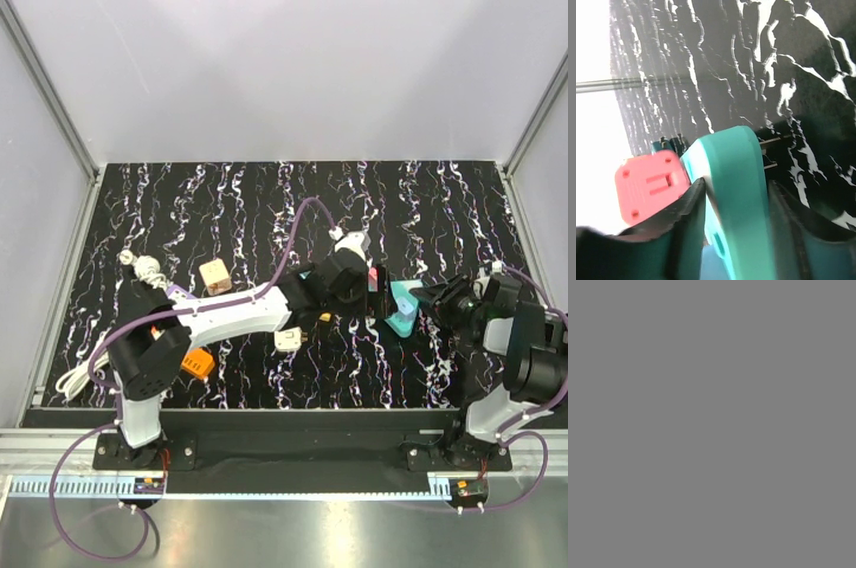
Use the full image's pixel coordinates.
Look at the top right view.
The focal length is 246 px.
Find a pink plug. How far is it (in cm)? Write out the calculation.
Position in the image: (649, 181)
Edges: (618, 199), (682, 167)
Size in the image = sqrt((682 - 618)**2 + (199 - 167)**2) = 72 px
Physical size ~ 5.8 cm
Depth = focal length * physical size / size in the image = 246 * 5.8 / 72 = 19.8 cm
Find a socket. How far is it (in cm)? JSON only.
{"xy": [737, 200], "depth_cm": 13.0}
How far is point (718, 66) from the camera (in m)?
0.20
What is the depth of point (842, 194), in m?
0.12
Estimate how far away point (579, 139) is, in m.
0.85
